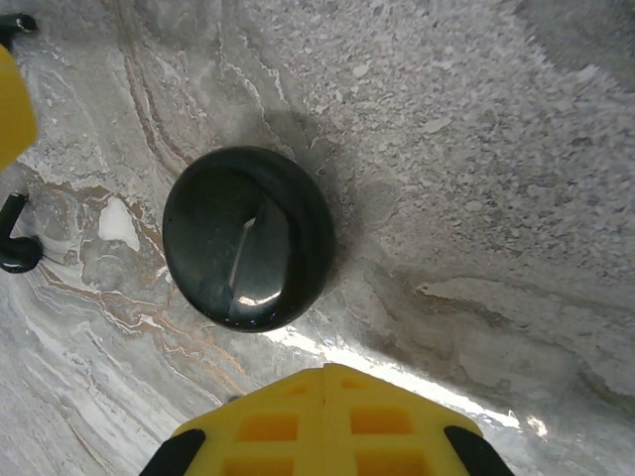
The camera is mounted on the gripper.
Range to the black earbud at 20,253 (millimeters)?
159
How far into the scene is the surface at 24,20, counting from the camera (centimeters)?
13.7
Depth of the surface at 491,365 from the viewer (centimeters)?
9.3
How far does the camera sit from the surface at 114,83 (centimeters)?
12.9
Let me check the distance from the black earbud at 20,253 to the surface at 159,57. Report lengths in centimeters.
10.5
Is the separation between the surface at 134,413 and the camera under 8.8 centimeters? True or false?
False.
